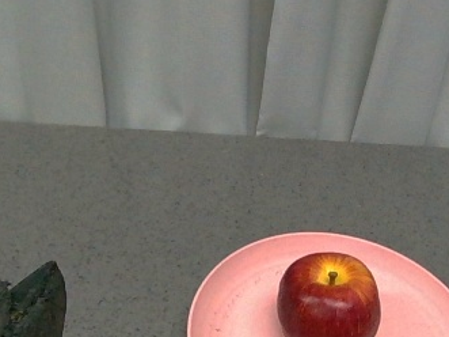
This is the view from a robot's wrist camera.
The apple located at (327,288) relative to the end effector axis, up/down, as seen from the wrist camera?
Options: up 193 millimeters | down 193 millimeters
down 193 millimeters
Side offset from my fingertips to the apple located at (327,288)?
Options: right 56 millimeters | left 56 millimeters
right 56 millimeters
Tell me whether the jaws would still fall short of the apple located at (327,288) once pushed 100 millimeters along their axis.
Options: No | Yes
Yes
